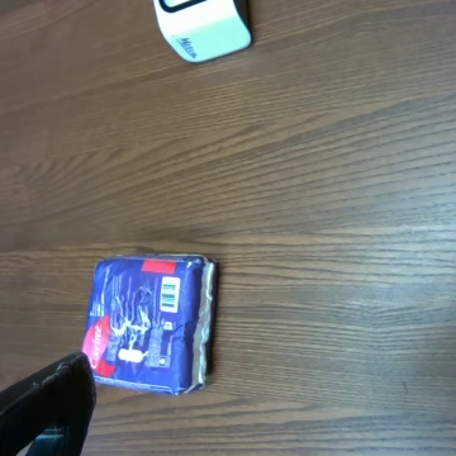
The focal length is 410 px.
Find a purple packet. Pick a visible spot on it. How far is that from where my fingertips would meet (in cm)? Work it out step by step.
Where the fingertips would meet: at (282, 377), depth ≈ 9.5 cm
Purple packet: at (148, 329), depth ≈ 40.2 cm
Forward = object depth − fingertip depth = 40.2 − 9.5 = 30.7 cm
Right of the fingertips ≈ -13.2 cm
Down from the fingertips ≈ 6.7 cm
Total distance = √(forward² + right² + down²) = √(30.7² + (-13.2)² + 6.7²) = 34.1 cm
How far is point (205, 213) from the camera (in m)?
0.457
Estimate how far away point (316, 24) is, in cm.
44.0
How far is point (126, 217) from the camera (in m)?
0.498
